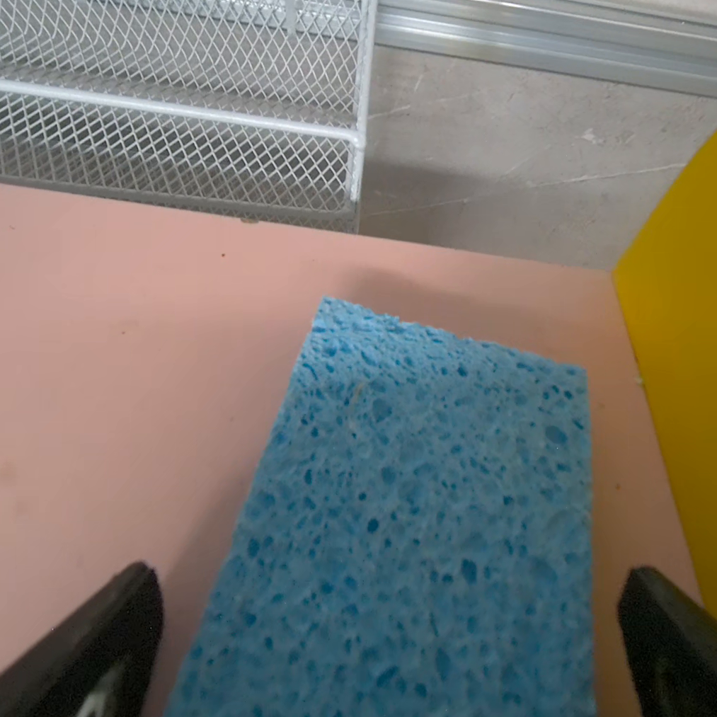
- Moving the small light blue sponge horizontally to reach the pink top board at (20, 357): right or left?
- Left.
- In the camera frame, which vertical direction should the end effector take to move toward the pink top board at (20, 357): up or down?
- Up.
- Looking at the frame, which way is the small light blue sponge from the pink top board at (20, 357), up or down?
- Down.
